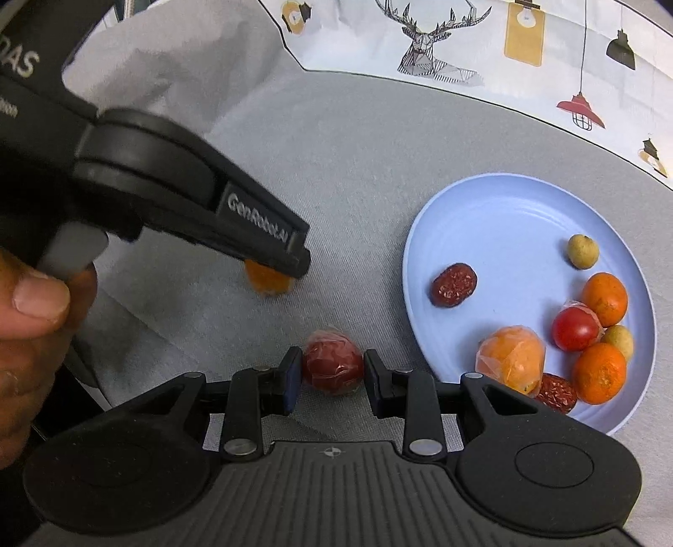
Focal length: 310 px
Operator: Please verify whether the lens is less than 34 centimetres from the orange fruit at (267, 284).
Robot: yes
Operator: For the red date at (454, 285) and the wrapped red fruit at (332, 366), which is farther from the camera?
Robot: the red date
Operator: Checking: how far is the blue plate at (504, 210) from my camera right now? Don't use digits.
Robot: twenty-two centimetres
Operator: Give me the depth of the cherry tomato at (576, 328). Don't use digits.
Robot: fifteen centimetres
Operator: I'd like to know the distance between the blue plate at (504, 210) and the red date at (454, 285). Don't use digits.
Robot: nine centimetres
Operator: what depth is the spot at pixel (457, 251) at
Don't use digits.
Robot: twenty-one centimetres
